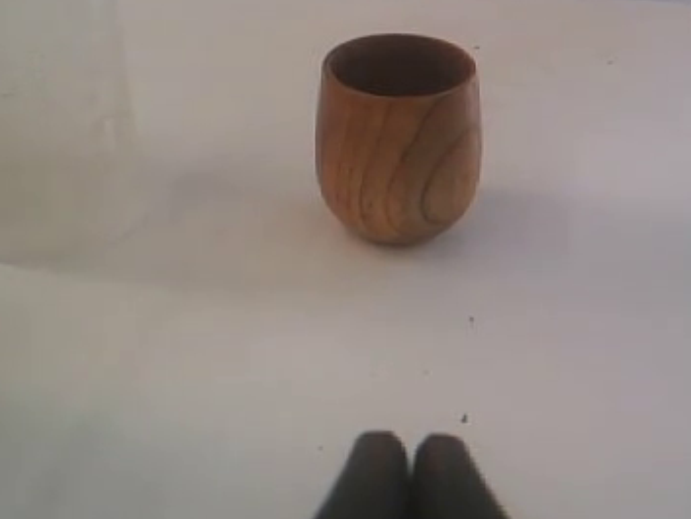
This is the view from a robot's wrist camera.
the wooden cup at <398, 140> depth estimate: 0.396 m
depth to the spot at <631, 98>: 0.569 m
the spot at <386, 6> vs the spot at <94, 226> nearer camera: the spot at <94, 226>
real distance the spot at <570, 318> to the wooden cup at <398, 140>: 0.103 m
